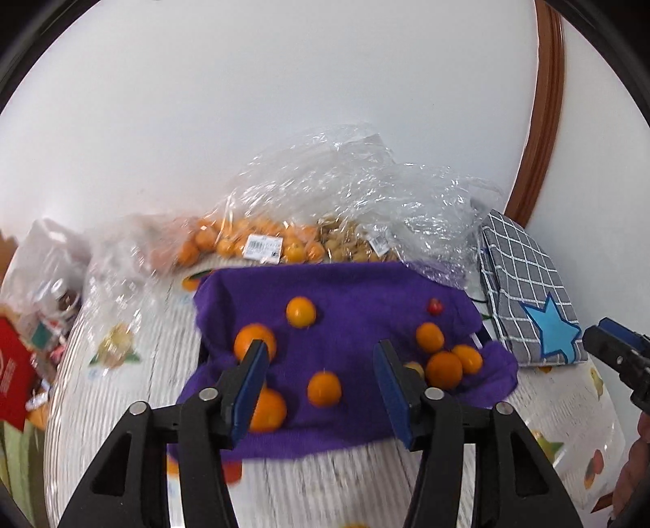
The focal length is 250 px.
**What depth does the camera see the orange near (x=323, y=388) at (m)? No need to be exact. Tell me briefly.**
About 0.20 m.

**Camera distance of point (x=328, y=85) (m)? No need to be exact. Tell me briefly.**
Close to 0.32 m.

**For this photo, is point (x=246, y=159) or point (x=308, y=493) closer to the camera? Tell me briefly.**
Should be point (x=308, y=493).

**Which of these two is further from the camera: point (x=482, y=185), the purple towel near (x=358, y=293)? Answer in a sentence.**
It would be point (x=482, y=185).

